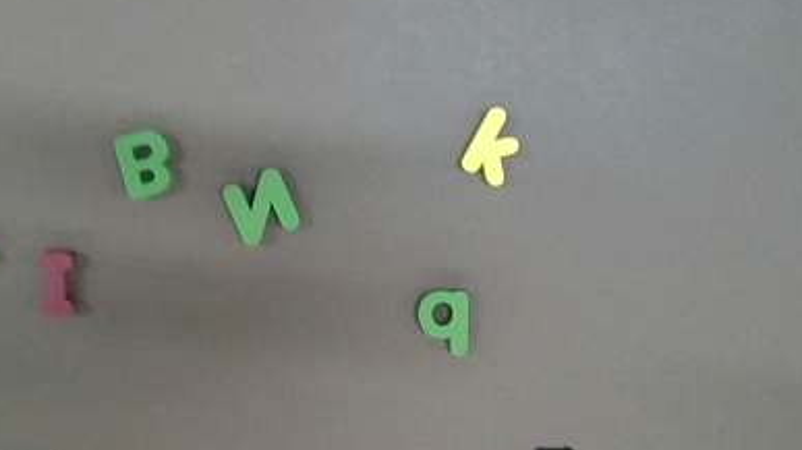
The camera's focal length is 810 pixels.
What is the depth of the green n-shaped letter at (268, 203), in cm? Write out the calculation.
Real span ≈ 3.0 cm
Edges: (234, 219), (291, 194)
Span in pixels = √((291 - 234)² + (219 - 194)²) = 62 px
Depth = focal length · real span / span in pixels = 810 · 3.0 / 62 = 39.2 cm
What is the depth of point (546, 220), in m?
0.392
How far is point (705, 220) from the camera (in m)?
0.391
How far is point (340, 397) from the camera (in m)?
0.403
